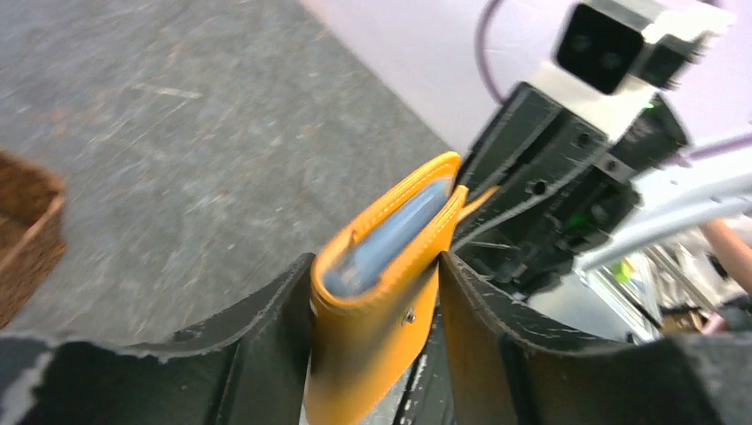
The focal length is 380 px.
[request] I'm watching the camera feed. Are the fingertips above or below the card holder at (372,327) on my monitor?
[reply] Above
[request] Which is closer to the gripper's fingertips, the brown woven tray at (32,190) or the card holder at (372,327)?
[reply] Nearer: the card holder
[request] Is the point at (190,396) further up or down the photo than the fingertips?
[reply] Down
